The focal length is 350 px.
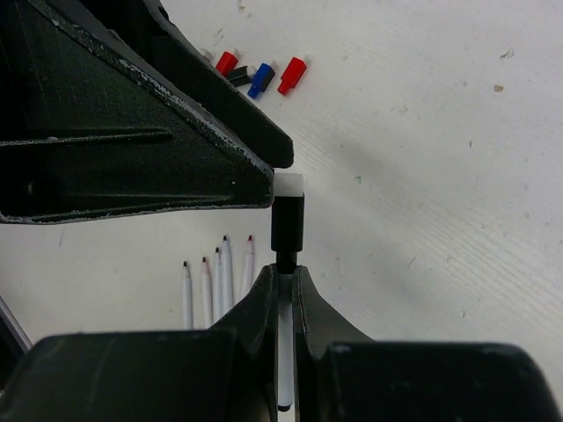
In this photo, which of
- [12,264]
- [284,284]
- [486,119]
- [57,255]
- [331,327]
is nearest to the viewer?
[331,327]

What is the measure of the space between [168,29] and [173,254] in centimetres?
25.2

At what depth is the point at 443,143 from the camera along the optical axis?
272mm

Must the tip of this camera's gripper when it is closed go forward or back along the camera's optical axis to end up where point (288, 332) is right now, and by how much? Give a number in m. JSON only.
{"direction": "back", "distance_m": 0.021}

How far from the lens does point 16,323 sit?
42.3cm

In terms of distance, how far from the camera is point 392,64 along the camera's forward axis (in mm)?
295

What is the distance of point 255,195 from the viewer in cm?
10.7

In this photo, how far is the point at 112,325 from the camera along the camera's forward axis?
369mm

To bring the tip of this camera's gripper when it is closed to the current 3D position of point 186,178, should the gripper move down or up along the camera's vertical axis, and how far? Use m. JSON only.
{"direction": "up", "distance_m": 0.030}

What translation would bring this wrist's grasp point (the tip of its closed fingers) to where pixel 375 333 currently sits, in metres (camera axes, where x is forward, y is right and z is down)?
(0.124, 0.070, 0.075)

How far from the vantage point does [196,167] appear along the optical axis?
4.08 inches

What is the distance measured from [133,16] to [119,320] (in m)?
0.324

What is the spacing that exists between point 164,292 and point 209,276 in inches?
2.24

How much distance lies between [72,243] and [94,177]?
363 mm

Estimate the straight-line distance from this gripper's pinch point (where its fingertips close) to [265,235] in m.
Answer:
0.169

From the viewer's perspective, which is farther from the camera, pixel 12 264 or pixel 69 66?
pixel 12 264

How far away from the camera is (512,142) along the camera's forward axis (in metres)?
0.255

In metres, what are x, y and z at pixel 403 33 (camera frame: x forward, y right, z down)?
(0.295, 0.099, -0.157)

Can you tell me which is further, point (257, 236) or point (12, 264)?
point (12, 264)

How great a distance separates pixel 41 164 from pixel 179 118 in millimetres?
46

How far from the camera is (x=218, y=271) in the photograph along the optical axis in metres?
0.329

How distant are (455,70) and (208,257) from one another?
271mm

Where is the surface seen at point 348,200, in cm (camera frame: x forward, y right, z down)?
(29.4, 5.1, -1.3)

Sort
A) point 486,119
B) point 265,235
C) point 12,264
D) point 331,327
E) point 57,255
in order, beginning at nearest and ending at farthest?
point 331,327
point 486,119
point 265,235
point 57,255
point 12,264

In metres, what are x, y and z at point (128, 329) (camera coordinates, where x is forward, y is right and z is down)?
(0.360, -0.168, 0.118)

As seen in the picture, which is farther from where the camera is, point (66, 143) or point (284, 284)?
point (284, 284)

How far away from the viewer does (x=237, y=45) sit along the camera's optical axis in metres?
0.356
